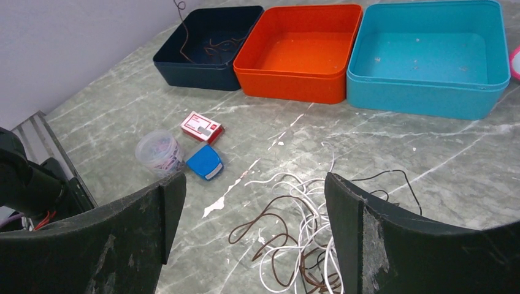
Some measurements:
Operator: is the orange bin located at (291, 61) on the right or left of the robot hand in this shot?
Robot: Right
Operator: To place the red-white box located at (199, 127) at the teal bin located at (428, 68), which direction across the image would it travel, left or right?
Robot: Right
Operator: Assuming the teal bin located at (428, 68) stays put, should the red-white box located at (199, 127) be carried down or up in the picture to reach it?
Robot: Up
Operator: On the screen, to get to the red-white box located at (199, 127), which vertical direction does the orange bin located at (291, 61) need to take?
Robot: Down
